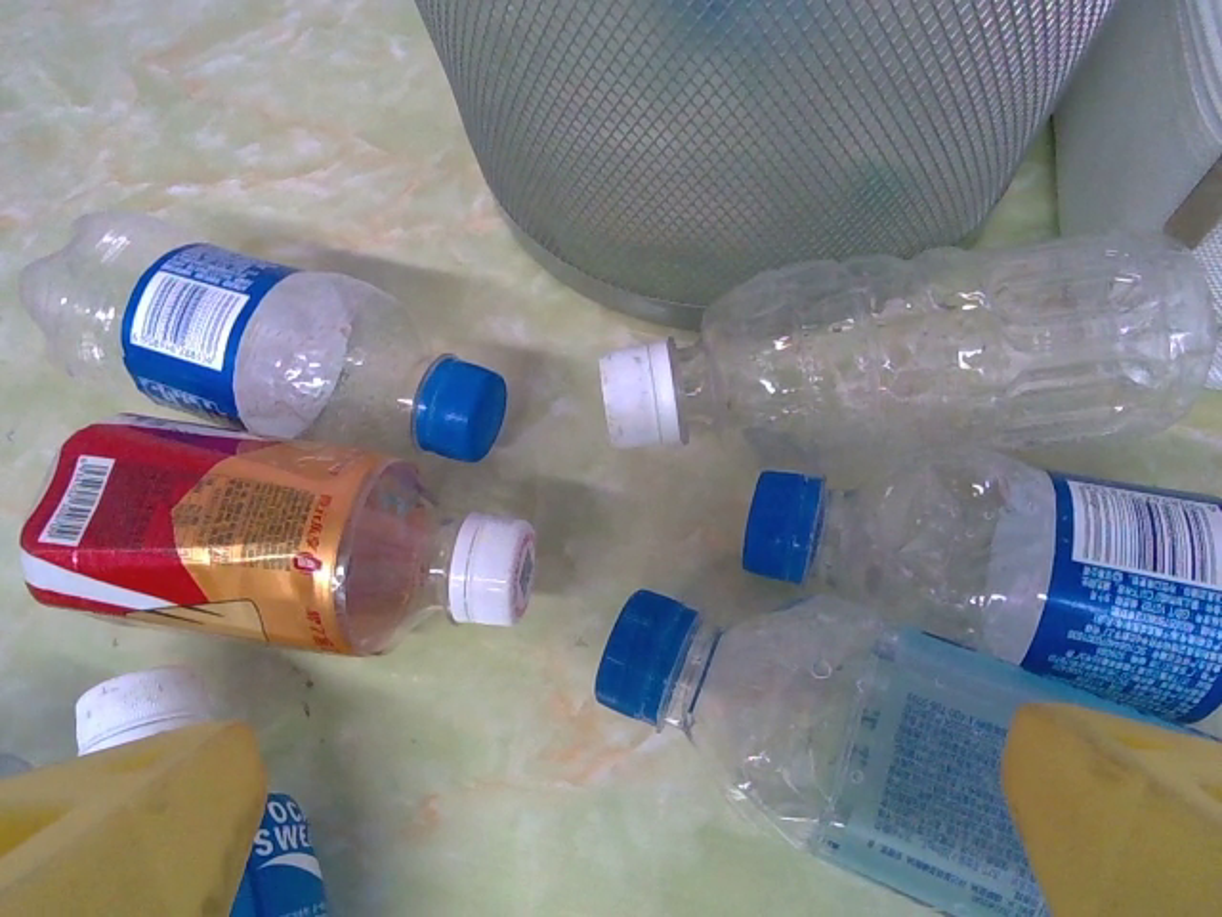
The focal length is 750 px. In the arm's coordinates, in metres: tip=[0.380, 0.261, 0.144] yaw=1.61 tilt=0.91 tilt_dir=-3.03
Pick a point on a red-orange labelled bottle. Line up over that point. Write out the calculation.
Red-orange labelled bottle: at (230, 535)
Where the gripper would land: (675, 799)
Error right in the image ≈ -0.107 m
Error up in the image ≈ 0.061 m
Image right, in the arm's axes = (cos(yaw), sin(yaw)) = (cos(1.61), sin(1.61)) = (-0.039, 0.999)
Image up, in the arm's axes = (-sin(yaw), cos(yaw)) = (-0.999, -0.039)
Move = error right × image right + error up × image up = -0.107 × (-0.039, 0.999) + 0.061 × (-0.999, -0.039) = (-0.057, -0.109) m
Goal = tip + move = (0.380, 0.261) + (-0.057, -0.109) = (0.323, 0.152) m
Distance to move = √((-0.057)² + (-0.109)²) = 0.123 m
Lined up before moving (within 0.02 m)? 0.123 ≥ 0.02, so no
